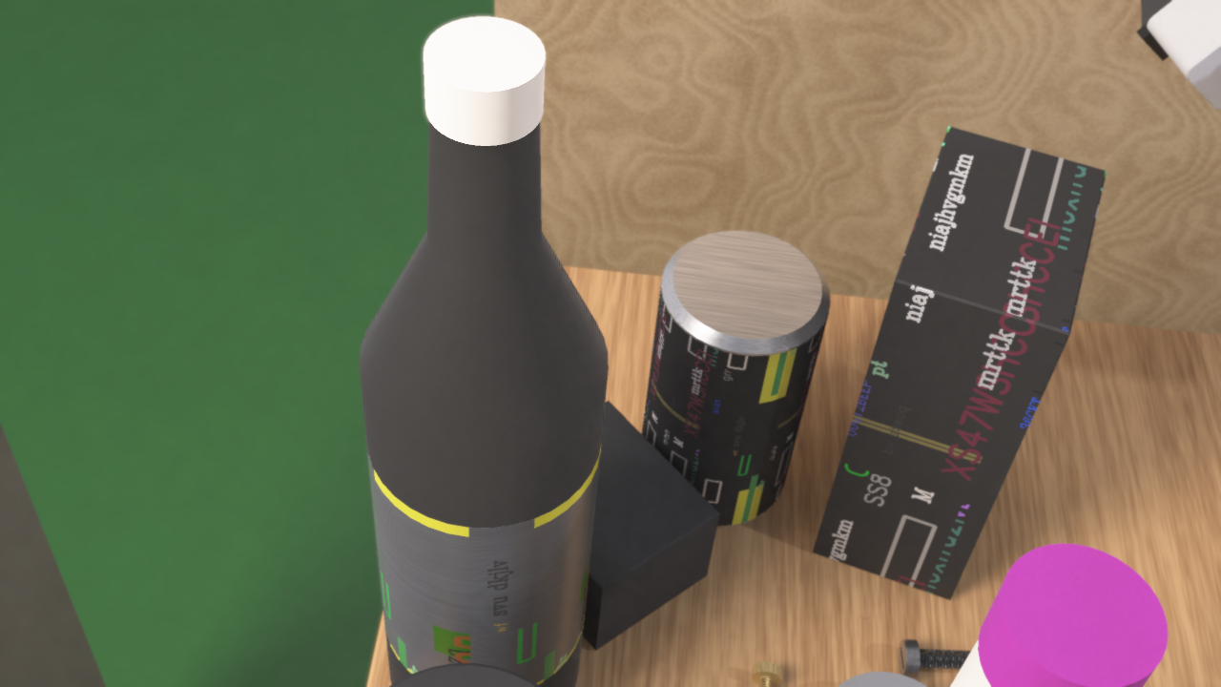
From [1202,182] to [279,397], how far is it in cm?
97.0

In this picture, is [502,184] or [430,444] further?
[430,444]

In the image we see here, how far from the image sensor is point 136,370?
1560mm

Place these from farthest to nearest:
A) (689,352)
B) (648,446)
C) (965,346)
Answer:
(648,446) > (689,352) > (965,346)

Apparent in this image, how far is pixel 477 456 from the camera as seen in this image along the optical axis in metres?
0.421

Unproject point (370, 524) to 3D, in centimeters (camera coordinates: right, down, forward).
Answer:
(-23.8, 18.0, 145.0)

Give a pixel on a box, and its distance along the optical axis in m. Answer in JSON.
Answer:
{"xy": [961, 358], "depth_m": 0.517}

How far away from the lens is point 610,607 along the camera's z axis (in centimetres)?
57.2

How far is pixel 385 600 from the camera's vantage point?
1.705 feet

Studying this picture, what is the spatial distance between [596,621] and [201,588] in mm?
909

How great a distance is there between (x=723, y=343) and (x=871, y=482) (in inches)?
3.57

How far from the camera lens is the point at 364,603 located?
1391 mm

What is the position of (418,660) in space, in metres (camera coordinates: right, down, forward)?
(-0.069, 0.114, 0.523)

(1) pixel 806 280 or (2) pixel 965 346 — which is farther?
(1) pixel 806 280

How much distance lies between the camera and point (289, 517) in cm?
144.9

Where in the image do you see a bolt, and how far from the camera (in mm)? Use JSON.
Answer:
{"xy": [927, 657], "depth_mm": 587}

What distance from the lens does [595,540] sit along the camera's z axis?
0.570m

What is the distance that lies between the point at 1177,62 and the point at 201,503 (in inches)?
42.66

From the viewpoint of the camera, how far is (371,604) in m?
1.391
